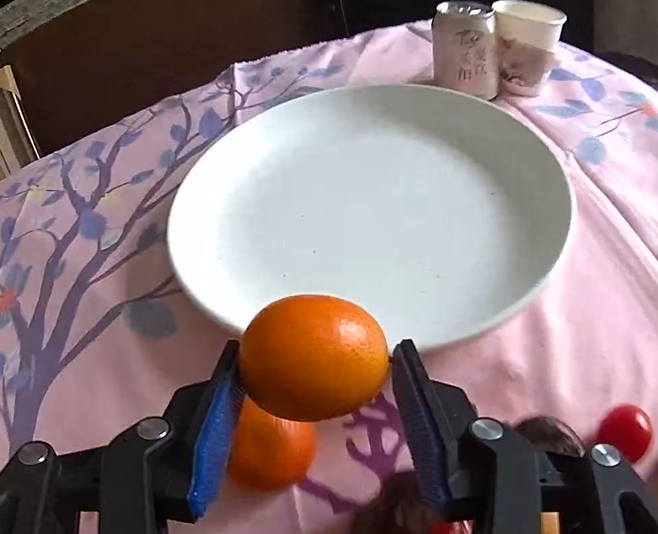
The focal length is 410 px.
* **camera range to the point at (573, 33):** 1.060 m.
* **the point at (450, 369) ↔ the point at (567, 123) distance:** 0.258 m.
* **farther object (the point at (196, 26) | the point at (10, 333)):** The point at (196, 26).
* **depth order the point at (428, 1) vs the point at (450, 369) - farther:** The point at (428, 1).
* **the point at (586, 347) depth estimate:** 0.184 m.
